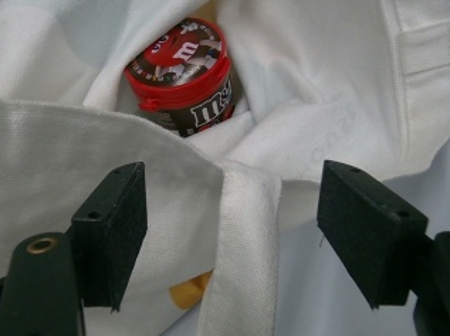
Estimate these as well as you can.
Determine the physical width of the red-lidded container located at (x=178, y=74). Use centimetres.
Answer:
5.8cm.
